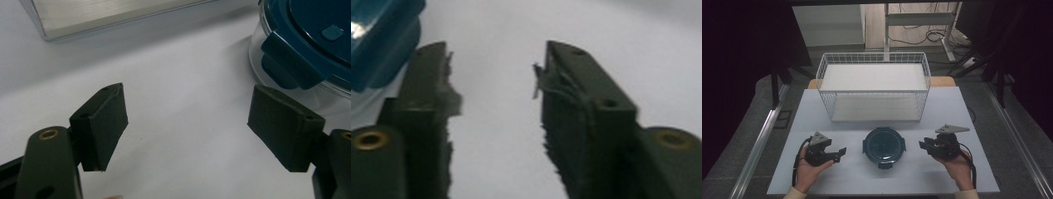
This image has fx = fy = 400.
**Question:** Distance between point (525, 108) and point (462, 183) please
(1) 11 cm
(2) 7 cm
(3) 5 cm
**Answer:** 3

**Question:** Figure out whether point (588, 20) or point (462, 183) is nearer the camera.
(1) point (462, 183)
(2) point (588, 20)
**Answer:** 1

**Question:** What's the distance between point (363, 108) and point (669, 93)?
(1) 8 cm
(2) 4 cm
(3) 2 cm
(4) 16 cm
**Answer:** 4

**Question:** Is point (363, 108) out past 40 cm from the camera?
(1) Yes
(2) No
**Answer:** 2

